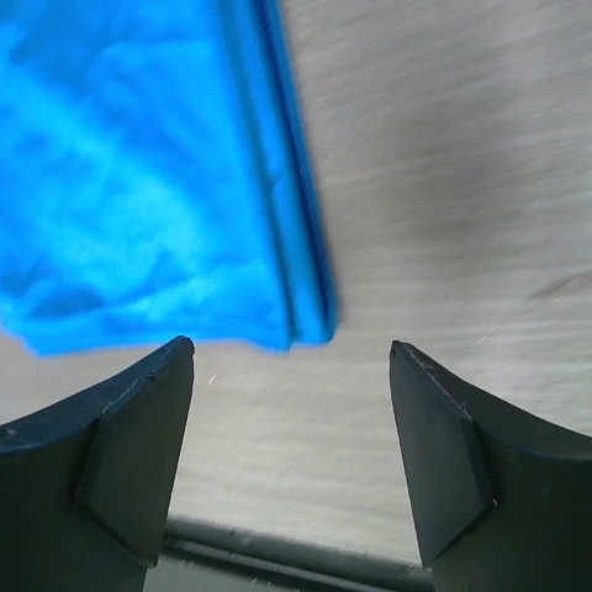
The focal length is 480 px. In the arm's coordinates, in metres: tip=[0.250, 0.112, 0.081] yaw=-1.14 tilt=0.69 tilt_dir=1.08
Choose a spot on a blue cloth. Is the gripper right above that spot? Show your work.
Blue cloth: pixel (114, 148)
Where the gripper would land: (363, 289)
Gap right in the image ≈ -0.128 m
Gap up in the image ≈ 0.056 m
Image right, in the arm's axes = (cos(yaw), sin(yaw)) = (cos(-1.14), sin(-1.14)) = (0.418, -0.909)
Image up, in the arm's axes = (-sin(yaw), cos(yaw)) = (0.909, 0.418)
Move = gap right × image right + gap up × image up = -0.128 × (0.418, -0.909) + 0.056 × (0.909, 0.418) = (-0.003, 0.140) m
Goal = tip + move = (0.250, 0.112) + (-0.003, 0.140) = (0.247, 0.252) m
Distance to move = √((-0.003)² + 0.140²) = 0.140 m
Lined up (within 0.02 m)? 0.140 ≥ 0.02, so no
